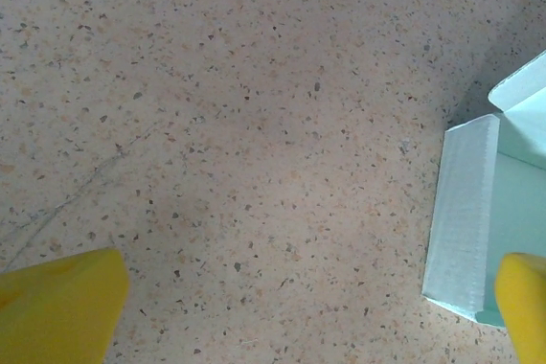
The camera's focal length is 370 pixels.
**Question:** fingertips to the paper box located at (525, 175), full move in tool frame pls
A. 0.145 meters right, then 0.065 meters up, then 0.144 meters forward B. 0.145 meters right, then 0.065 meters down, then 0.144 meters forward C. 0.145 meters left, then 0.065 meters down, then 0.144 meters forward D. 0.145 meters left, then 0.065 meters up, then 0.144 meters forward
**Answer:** B.

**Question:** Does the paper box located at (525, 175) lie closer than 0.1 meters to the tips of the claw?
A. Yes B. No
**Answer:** B.

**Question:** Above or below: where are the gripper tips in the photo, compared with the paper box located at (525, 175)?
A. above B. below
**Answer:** B.

